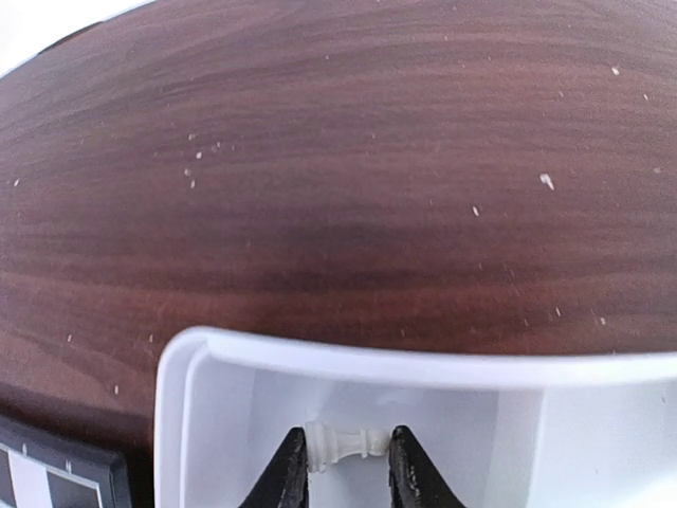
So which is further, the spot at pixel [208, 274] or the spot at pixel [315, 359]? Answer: the spot at pixel [208, 274]
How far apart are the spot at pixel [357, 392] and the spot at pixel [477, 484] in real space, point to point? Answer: 0.049 meters
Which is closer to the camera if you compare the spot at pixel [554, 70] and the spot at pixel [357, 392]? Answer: the spot at pixel [357, 392]
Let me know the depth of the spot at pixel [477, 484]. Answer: 0.090 meters
